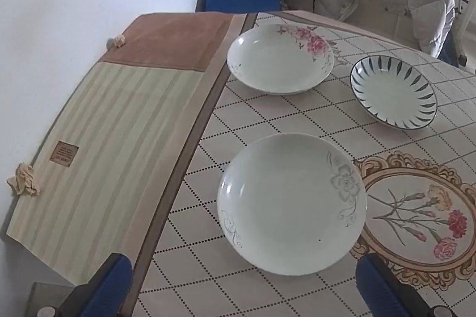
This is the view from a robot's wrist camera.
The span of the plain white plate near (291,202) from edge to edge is 211 millimetres.
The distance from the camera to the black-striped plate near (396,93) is 448 millimetres.
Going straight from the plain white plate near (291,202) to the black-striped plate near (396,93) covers 301 millimetres.
